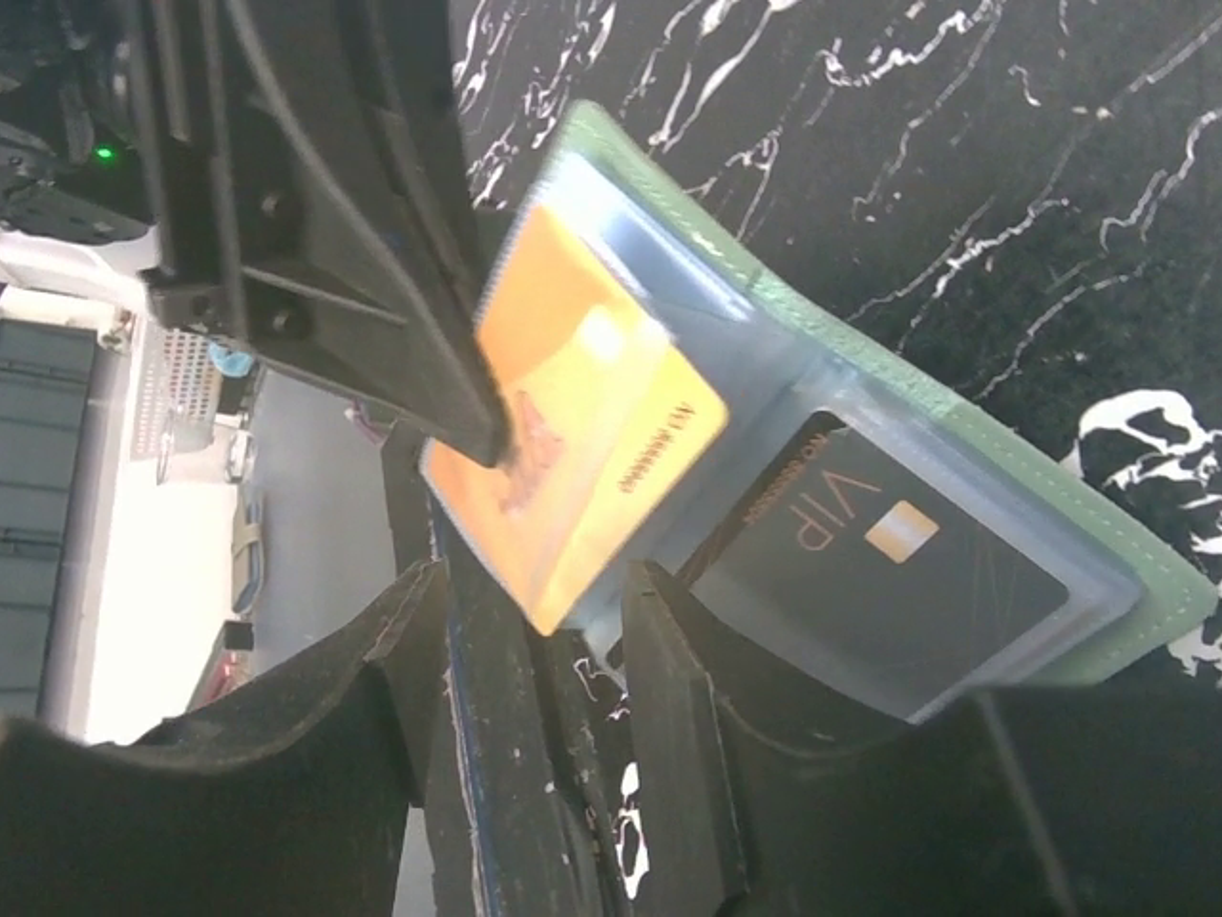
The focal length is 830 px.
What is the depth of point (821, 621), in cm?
15.0
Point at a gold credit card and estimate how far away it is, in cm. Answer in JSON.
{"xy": [617, 411], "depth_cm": 15.0}
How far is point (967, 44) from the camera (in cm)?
20.6
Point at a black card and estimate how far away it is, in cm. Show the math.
Location: (848, 568)
Opposite edges: (746, 493), (981, 667)
Size in pixels = sqrt((981 - 746)^2 + (667 - 493)^2) = 292 px
Real size ≈ 5.0 cm
Distance from the camera = focal length * real size / size in pixels = 830 * 5.0 / 292 = 14.2 cm
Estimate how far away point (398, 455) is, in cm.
52.9
